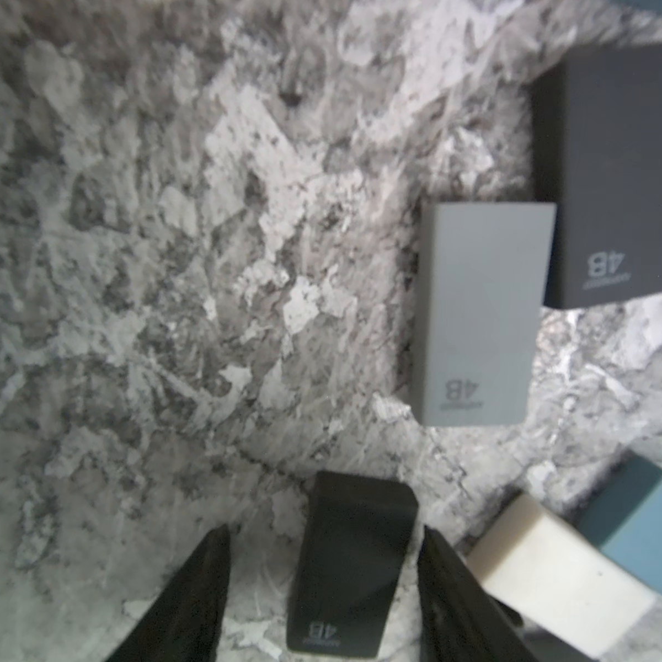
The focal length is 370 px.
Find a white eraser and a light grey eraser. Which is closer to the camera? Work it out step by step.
White eraser: at (535, 564), depth ≈ 9.3 cm
Light grey eraser: at (484, 242), depth ≈ 7.2 cm
Compare the depths: 7.2 < 9.3
Closer to the camera: light grey eraser
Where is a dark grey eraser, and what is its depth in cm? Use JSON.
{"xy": [609, 97], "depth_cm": 6.7}
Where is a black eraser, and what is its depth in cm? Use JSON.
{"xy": [362, 511], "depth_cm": 8.5}
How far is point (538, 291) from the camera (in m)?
0.08
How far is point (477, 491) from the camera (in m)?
0.10
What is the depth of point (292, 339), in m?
0.08
